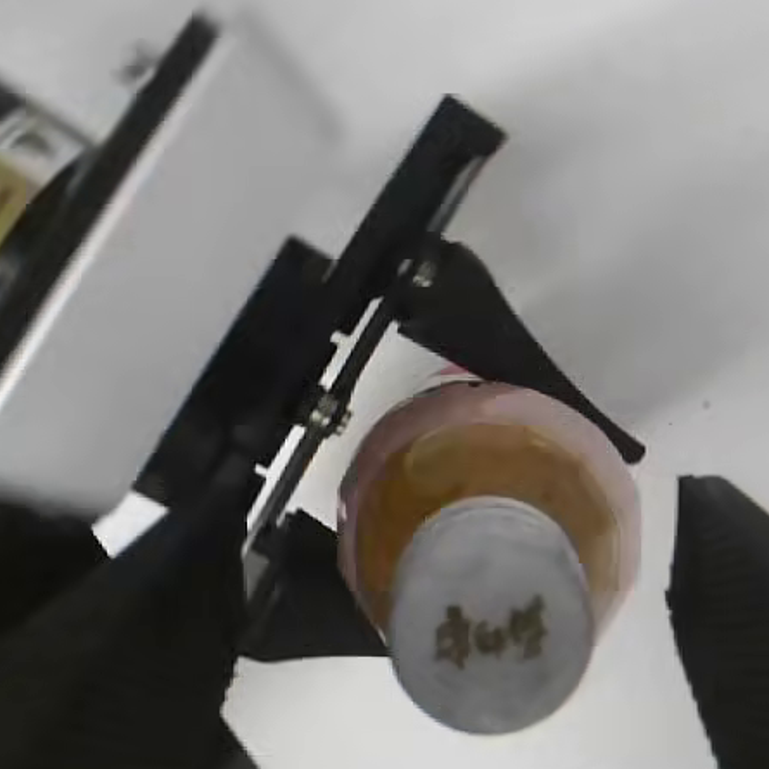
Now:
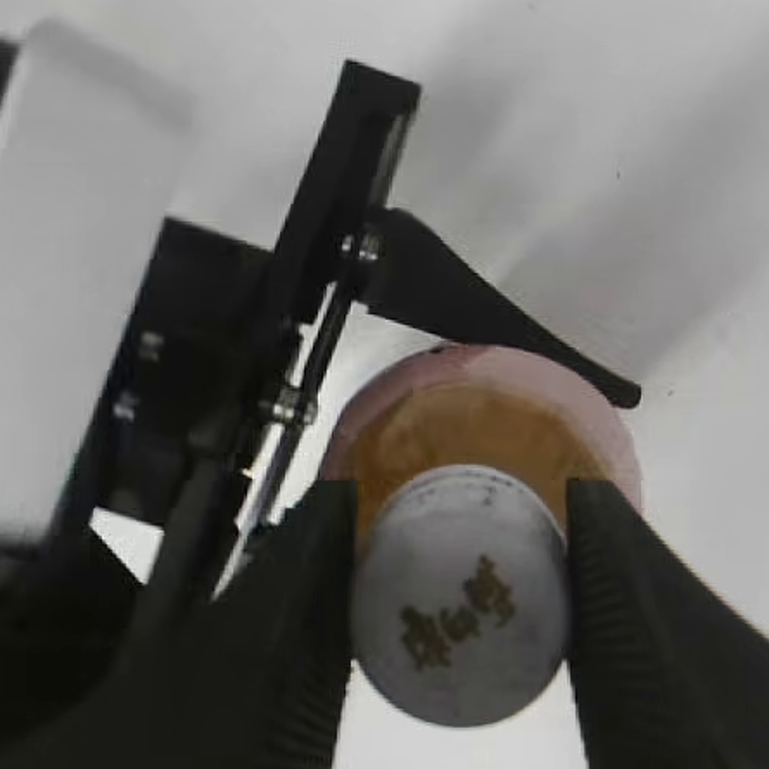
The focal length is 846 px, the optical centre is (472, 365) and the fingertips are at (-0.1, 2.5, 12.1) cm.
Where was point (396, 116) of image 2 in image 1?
[474, 156]
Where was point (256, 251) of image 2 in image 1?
[323, 260]
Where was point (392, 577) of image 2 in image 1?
[439, 591]
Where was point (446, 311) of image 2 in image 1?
[482, 348]
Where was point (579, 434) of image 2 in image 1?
[597, 483]
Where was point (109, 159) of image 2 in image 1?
[262, 158]
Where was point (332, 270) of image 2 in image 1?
[382, 287]
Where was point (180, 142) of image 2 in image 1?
[322, 154]
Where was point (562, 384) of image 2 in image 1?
[582, 433]
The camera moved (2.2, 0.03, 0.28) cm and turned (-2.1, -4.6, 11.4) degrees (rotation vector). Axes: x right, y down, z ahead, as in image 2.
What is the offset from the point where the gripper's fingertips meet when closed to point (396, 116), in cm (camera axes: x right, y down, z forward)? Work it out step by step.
Match in image 1: (474, 156)
Lens distortion: small
Without the rotation = (474, 156) rotated by (2.1, 4.6, -11.4) degrees = (497, 120)
Shift in x = 497 - 396 = 101 px
Pixels from centre = 497 - 472 = 25 px
Depth = (focal length · move right - pixels from centre · move ahead) / shift = (846 · 2.2 - 25 · 0.28) / 101 = (1861.2 - 7) / 101 = 1854.2 / 101 = 18.4 cm
Right of the camera = (x - centre x) · depth / focal length = (396 - 472) · 18.4 / 846 = -1.7 cm
Down from the camera = (y - centre y) · depth / focal length = (116 - 365) · 18.4 / 846 = -5.4 cm
Offset = (right, down, depth) - fingertips = (-1.7, -5.4, 18.4) - (-0.1, 2.5, 12.1) = (-1.6, -7.9, 6.3) cm
Would the fingertips close on that exact spot? no
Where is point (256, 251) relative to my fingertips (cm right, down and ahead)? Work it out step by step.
Match in image 1: (323, 260)
Lens distortion: small
Without the rotation = (323, 260) rotated by (2.1, 4.6, -11.4) degrees = (371, 255)
Shift in x = 371 - 256 = 115 px
Pixels from centre = 371 - 472 = -101 px
Depth = (focal length · move right - pixels from centre · move ahead) / shift = (846 · 2.2 - (-101) · 0.28) / 115 = (1861.2 - (-28.28)) / 115 = 1889.48 / 115 = 16.4 cm
Right of the camera = (x - centre x) · depth / focal length = (256 - 472) · 16.4 / 846 = -4.2 cm
Down from the camera = (y - centre y) · depth / focal length = (251 - 365) · 16.4 / 846 = -2.2 cm
Offset = (right, down, depth) - fingertips = (-4.2, -2.2, 16.4) - (-0.1, 2.5, 12.1) = (-4.1, -4.7, 4.3) cm
Would the fingertips close on that exact spot? no
